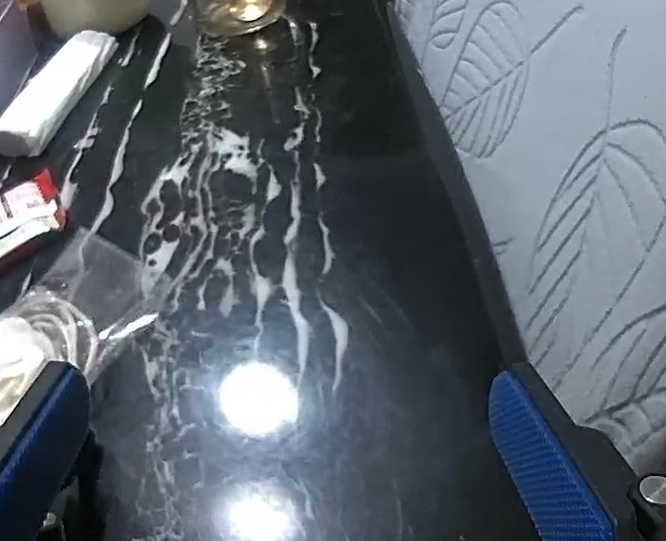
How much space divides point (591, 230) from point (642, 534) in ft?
0.610

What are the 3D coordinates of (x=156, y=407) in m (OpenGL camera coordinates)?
(-0.065, -0.053, -0.208)

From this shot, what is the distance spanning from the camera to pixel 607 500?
0.076 metres

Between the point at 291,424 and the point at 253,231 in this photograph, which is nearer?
the point at 291,424

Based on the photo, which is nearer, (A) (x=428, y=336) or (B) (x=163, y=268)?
(A) (x=428, y=336)

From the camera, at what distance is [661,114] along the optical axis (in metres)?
0.194

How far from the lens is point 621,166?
0.717 feet

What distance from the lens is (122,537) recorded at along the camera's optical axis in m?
0.174

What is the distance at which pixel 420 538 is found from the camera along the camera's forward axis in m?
0.168

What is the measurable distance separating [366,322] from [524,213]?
12.0 cm

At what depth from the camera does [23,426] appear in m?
0.087

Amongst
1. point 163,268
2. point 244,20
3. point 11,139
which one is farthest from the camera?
point 244,20

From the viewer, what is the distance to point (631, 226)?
8.23 inches

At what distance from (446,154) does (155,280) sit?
0.155 metres

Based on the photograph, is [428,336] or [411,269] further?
[411,269]

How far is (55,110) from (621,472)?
363 mm

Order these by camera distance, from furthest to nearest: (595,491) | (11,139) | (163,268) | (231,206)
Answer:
(11,139) → (231,206) → (163,268) → (595,491)

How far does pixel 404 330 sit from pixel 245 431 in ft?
0.232

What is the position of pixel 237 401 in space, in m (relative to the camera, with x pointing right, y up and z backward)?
(-0.034, -0.048, -0.207)

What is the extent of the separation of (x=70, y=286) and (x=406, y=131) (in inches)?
7.40

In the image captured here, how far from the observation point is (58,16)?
399mm

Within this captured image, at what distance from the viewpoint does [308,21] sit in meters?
0.399

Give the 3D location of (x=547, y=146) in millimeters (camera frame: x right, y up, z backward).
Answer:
(110, 61, -275)
